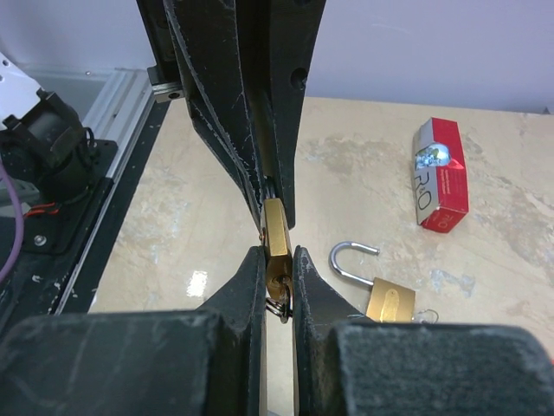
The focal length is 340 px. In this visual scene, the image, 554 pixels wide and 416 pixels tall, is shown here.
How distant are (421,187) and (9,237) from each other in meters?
0.55

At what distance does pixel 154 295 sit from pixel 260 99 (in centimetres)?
32.7

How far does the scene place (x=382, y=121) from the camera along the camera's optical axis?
0.59 metres

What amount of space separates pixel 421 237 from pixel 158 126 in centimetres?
45.0

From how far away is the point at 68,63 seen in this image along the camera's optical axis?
64.1cm

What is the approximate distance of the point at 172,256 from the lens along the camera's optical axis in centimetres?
43.4

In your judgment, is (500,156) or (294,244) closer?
(294,244)

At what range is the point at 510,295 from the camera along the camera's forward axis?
0.42 metres

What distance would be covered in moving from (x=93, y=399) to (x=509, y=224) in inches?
22.06

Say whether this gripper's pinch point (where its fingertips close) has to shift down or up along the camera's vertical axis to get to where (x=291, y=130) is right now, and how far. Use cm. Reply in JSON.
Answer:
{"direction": "up", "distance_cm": 5.5}

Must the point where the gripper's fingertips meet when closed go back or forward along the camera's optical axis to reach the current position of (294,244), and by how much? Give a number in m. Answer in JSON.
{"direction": "forward", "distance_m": 0.299}

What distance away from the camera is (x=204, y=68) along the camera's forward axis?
12.3cm

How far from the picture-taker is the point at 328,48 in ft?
1.91

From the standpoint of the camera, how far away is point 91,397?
0.03m

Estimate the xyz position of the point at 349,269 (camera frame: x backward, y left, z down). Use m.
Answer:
(-0.431, -0.083, 0.071)

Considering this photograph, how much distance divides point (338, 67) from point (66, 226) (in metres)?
0.50

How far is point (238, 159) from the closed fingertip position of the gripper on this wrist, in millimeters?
46

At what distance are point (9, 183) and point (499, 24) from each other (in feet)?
2.36

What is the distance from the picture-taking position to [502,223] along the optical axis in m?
0.48

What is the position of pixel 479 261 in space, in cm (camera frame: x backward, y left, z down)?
(-44.2, -25.7, 6.3)

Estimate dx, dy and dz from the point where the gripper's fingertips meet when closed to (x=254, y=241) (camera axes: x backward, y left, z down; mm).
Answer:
(-300, 37, 19)

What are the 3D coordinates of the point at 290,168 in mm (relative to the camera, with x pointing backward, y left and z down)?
(-163, -3, -21)

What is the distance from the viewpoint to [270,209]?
14.3cm

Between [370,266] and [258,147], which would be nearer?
[258,147]

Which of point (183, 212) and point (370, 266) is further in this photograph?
point (183, 212)

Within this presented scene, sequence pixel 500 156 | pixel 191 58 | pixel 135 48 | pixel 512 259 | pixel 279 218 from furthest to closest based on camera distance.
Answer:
pixel 135 48 → pixel 500 156 → pixel 512 259 → pixel 279 218 → pixel 191 58

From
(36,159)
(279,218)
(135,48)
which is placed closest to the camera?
(279,218)
